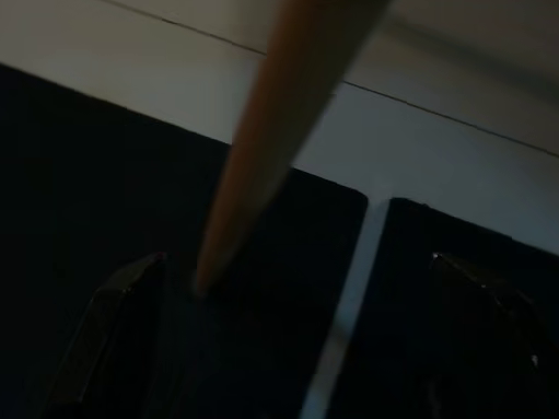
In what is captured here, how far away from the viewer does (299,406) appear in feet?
1.720

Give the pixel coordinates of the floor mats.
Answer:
(48, 227)

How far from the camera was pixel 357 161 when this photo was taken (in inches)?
24.31

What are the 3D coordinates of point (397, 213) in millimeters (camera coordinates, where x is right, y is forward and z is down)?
(161, 604, 6)

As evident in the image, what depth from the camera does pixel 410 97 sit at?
665 millimetres

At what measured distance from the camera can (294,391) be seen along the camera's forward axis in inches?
20.77

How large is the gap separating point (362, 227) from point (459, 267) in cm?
49.9

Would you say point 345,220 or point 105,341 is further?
point 345,220

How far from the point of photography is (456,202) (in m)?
0.624

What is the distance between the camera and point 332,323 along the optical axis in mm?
554

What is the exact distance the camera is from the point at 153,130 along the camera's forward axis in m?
0.589

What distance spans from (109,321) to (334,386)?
20.11 inches

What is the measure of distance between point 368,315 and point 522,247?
24.8cm

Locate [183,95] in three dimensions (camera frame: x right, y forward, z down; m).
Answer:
(-0.134, 0.612, -0.158)

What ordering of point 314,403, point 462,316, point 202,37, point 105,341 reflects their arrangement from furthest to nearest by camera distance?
point 202,37 → point 314,403 → point 462,316 → point 105,341

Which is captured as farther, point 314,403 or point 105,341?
point 314,403

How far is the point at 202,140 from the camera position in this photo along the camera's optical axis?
1.949 feet

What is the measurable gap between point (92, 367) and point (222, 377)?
0.485m
